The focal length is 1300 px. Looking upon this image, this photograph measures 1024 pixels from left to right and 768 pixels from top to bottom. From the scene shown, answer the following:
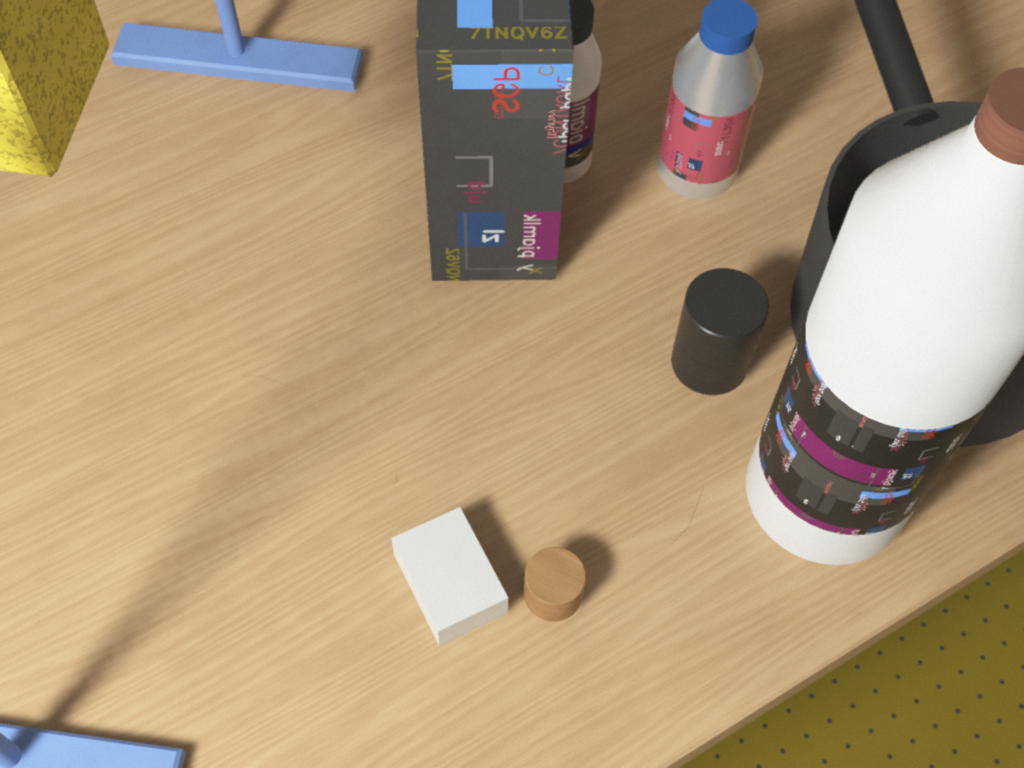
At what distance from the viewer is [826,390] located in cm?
56.5

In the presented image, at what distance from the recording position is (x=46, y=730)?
62.8 centimetres

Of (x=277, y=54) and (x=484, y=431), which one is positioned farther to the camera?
(x=277, y=54)

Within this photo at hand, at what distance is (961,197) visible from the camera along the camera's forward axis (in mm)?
462

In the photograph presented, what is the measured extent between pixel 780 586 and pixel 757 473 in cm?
6.1

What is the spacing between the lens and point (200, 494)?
70.2 cm

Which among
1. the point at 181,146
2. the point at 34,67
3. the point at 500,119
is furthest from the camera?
the point at 181,146

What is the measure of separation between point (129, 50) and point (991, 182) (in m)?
0.59

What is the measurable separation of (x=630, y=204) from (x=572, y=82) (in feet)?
0.33

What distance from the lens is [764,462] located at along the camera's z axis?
0.66 metres

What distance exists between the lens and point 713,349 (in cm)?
69.4

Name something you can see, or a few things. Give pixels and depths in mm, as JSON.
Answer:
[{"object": "block", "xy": [450, 576], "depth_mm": 657}, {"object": "bottle", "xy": [711, 102], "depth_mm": 730}]

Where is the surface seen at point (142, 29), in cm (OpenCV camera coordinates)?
(-24.2, -23.3, 85.2)

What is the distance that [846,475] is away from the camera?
60.1cm

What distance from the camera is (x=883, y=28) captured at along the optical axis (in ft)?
2.42

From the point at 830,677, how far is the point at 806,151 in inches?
31.56

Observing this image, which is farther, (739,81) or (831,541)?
(739,81)

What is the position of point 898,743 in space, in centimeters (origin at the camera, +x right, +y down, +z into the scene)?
(42.1, 39.1, 141.4)
